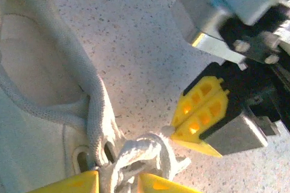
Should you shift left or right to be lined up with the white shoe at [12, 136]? left
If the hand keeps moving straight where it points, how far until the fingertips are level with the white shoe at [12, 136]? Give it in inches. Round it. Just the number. 1
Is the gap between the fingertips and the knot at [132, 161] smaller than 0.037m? Yes
